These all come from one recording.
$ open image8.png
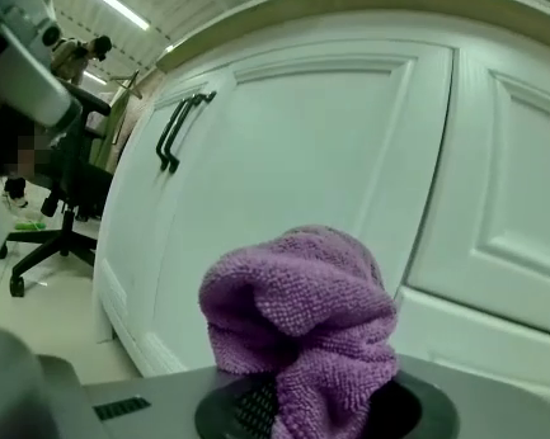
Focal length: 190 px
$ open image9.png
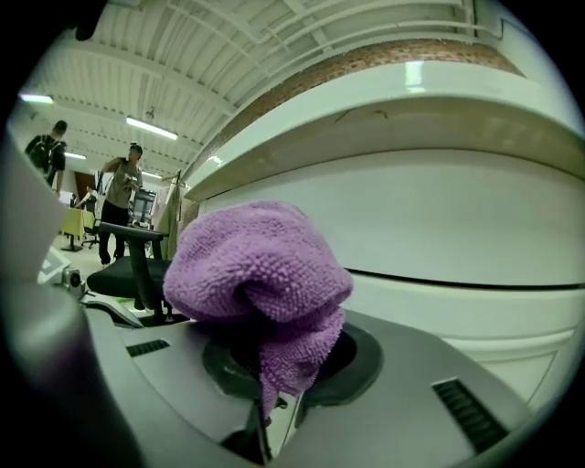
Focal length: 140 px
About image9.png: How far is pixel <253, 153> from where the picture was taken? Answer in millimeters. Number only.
118

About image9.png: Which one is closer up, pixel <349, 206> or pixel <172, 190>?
pixel <349, 206>

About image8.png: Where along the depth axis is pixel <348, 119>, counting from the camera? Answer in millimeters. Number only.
136

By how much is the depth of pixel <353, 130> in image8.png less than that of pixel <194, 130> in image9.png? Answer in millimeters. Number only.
2075

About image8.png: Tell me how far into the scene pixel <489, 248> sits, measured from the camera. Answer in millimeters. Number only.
62

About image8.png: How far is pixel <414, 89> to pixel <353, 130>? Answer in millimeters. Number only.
61

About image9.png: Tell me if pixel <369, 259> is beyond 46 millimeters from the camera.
Yep

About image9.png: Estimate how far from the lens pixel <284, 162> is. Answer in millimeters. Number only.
126

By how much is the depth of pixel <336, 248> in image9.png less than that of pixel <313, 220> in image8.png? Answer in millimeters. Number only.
27

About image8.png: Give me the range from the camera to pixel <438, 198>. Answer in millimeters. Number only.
85

